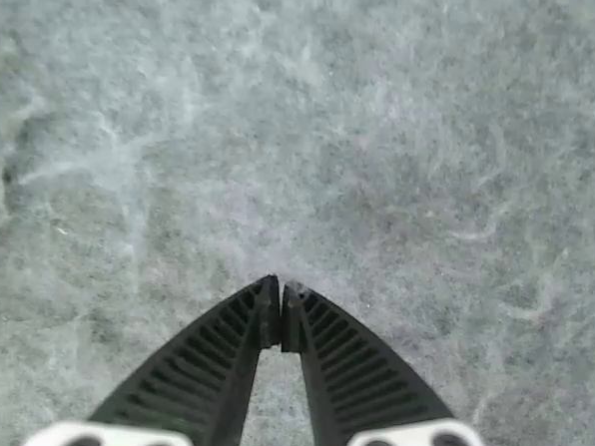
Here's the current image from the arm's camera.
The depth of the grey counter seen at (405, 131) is 6.1 in.
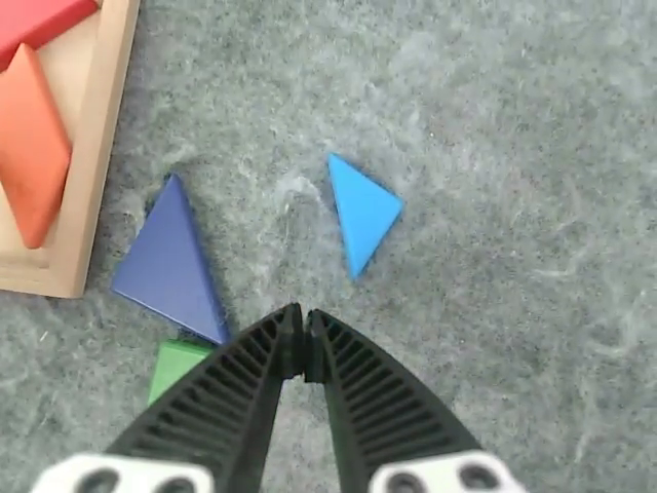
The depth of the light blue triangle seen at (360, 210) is 6.9 in.
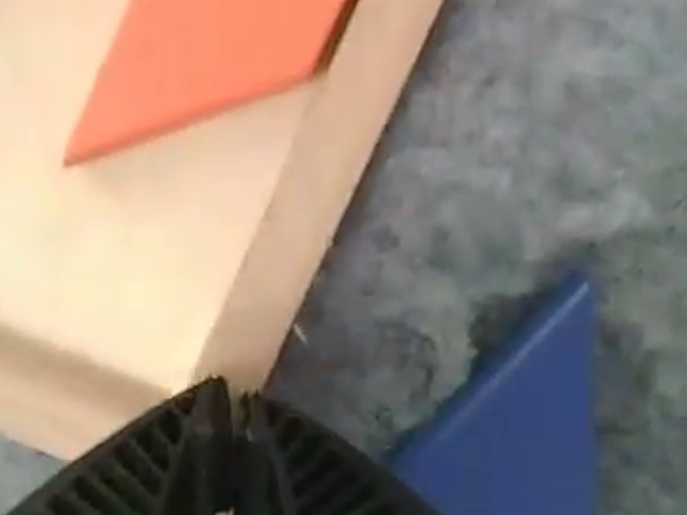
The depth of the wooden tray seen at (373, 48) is 4.5 in.
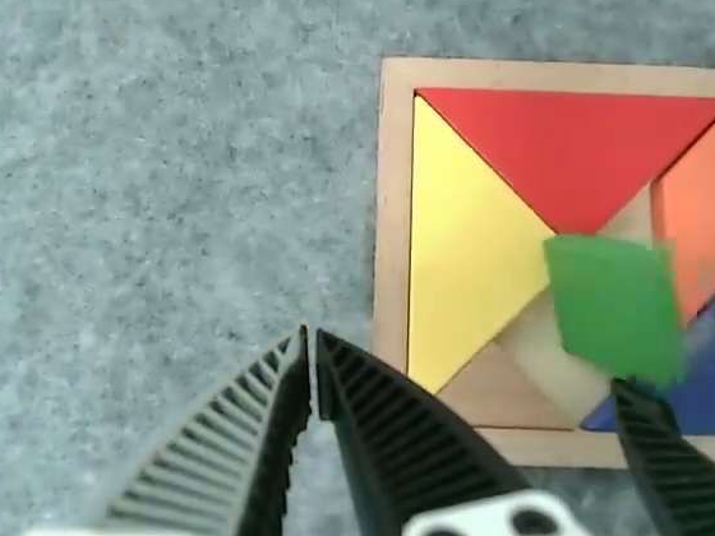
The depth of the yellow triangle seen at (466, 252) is 6.7 in.
